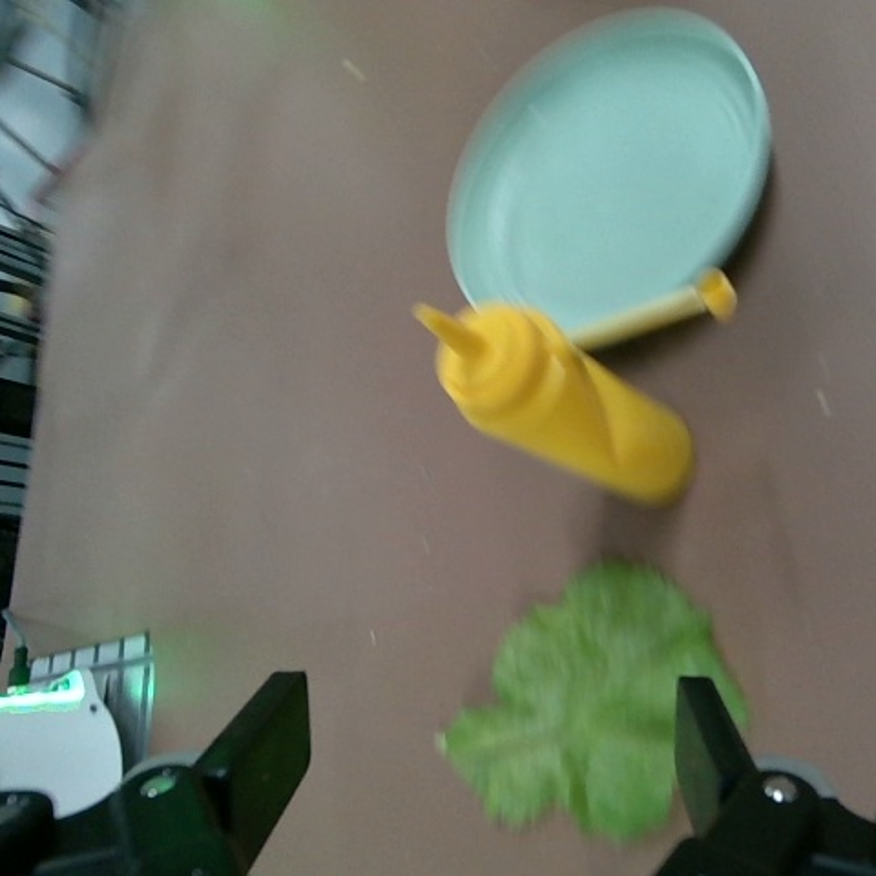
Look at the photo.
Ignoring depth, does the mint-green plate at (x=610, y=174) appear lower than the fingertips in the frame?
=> No.
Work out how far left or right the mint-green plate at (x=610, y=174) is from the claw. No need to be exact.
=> 5 cm to the right.
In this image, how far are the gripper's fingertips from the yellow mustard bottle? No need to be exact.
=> 11 cm.
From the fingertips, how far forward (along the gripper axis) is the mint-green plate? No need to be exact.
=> 27 cm.
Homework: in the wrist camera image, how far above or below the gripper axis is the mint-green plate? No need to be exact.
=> 19 cm up.
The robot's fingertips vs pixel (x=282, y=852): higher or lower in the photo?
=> Higher.
